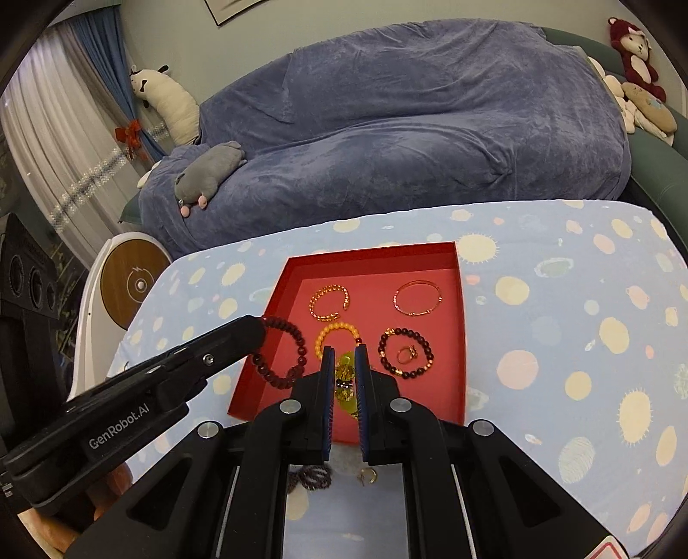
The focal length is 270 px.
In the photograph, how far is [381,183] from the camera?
81.6 centimetres

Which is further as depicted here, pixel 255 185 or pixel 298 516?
pixel 255 185

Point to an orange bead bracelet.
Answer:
(339, 331)

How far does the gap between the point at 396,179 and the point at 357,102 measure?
52.3 cm

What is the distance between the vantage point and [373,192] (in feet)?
2.752

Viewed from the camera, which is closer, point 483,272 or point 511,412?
point 511,412

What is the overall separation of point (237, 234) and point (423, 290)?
921 millimetres

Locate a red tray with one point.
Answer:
(460, 344)

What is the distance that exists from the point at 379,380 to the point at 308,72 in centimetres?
141.6

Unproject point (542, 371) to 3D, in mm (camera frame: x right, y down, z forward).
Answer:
(208, 87, 216)

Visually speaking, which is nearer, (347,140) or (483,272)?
(483,272)

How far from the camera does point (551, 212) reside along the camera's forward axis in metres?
0.347

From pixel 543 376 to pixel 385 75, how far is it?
1.239 metres

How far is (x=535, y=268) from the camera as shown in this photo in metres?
0.297

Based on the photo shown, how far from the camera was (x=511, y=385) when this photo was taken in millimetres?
222

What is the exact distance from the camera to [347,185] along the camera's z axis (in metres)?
0.842

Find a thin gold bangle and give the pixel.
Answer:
[418, 298]

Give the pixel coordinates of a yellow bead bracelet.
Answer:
[345,379]

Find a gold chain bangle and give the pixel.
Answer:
(330, 302)

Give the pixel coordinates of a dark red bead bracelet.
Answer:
(282, 352)

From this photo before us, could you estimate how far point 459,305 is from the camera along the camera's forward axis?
0.283 m

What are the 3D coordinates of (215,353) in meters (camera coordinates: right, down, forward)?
(-0.060, 0.030, 0.111)

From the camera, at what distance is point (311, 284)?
0.411 m
